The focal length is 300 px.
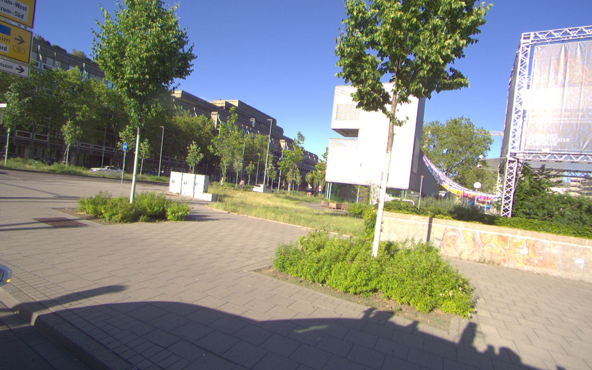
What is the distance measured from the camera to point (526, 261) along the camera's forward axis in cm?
727

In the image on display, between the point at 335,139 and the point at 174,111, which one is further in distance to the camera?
the point at 335,139

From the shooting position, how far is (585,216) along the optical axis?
1186cm

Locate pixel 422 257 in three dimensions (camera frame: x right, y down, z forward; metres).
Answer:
(2.08, 1.02, 5.05)

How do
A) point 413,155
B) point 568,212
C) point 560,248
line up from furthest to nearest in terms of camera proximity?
point 413,155 → point 568,212 → point 560,248

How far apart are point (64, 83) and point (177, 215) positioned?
183 ft

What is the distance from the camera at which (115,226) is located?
7.06m

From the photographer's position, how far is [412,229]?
8540 mm

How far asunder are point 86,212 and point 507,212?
17230 mm

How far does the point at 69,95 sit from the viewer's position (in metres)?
52.2

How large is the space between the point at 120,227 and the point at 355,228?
6.95 m

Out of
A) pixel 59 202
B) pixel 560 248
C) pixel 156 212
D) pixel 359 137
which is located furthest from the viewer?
pixel 359 137

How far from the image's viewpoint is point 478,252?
774 centimetres

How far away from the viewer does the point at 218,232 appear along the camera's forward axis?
302 inches

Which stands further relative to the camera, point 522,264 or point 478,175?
point 478,175

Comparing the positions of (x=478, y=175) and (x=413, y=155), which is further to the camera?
(x=478, y=175)

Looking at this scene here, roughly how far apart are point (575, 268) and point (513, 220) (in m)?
5.62

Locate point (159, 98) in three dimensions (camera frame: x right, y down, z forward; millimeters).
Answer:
(-4009, -2648, 8847)

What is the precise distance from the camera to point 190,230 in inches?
298

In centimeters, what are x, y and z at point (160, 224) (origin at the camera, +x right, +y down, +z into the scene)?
(-353, 78, 784)

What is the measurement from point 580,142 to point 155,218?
1559cm

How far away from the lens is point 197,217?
9767 mm

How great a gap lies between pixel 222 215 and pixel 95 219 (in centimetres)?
390
